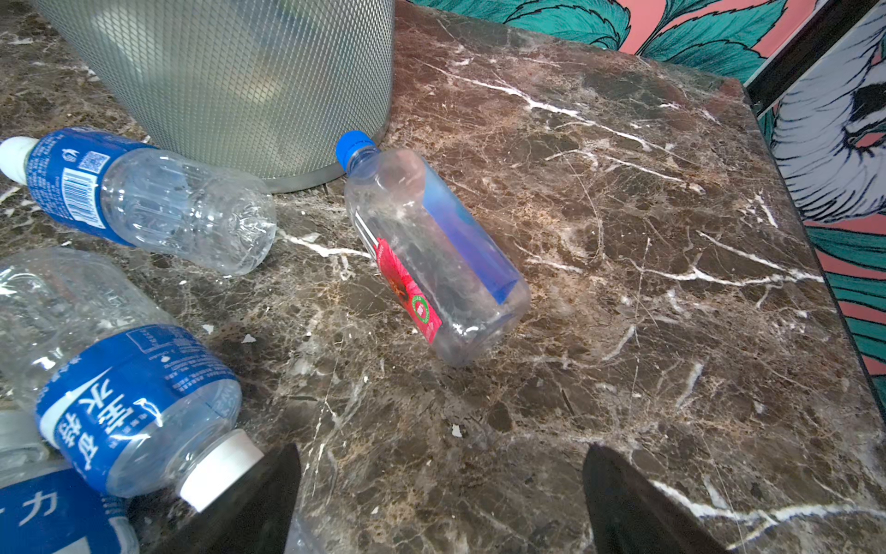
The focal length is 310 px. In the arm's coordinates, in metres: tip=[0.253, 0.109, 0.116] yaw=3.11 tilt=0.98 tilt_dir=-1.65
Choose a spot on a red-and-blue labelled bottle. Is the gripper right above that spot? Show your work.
Red-and-blue labelled bottle: pixel (432, 249)
Spot straight below the gripper: (422, 468)
Gap right in the image ≈ 0.001 m
Gap up in the image ≈ 0.104 m
Image right, in the arm's axes = (cos(yaw), sin(yaw)) = (cos(3.11), sin(3.11)) = (-1.000, 0.032)
Image up, in the arm's axes = (-sin(yaw), cos(yaw)) = (-0.032, -1.000)
Move = gap right × image right + gap up × image up = 0.001 × (-1.000, 0.032) + 0.104 × (-0.032, -1.000) = (-0.004, -0.104) m
New position = tip + move = (0.253, 0.109) + (-0.004, -0.104) = (0.249, 0.005) m
Length of the move = √((-0.004)² + (-0.104)²) = 0.104 m
Lined up (within 0.02 m)? 0.104 ≥ 0.02, so no
